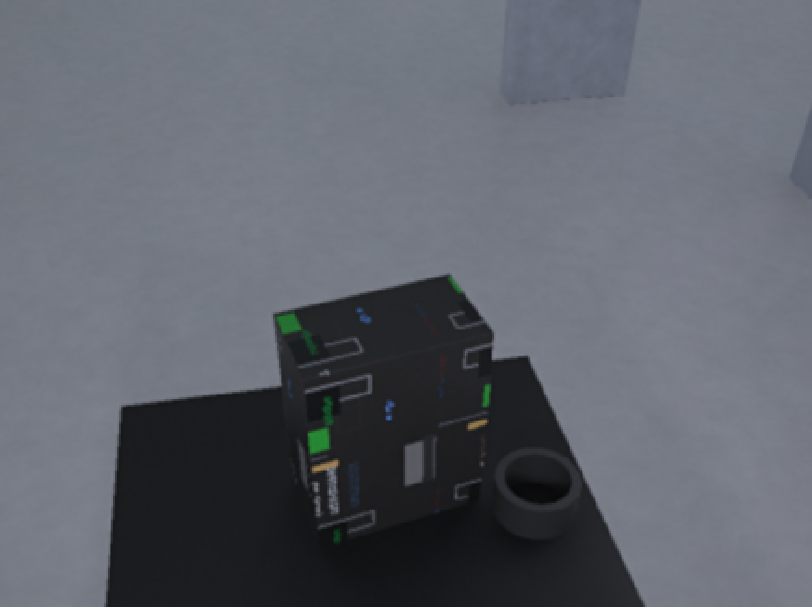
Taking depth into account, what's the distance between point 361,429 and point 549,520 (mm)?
243 mm.
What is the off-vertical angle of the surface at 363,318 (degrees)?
90 deg.
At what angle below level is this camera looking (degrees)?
36 deg.
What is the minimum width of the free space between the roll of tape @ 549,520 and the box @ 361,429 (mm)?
15 mm.
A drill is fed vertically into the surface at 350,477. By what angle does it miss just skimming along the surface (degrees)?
0 deg.
